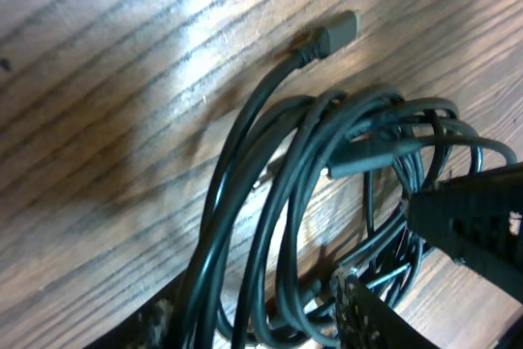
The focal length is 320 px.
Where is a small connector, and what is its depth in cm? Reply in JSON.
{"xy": [335, 34], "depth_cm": 11.7}
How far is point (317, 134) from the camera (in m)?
0.098
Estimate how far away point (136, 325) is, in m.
0.061
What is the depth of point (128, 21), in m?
0.090
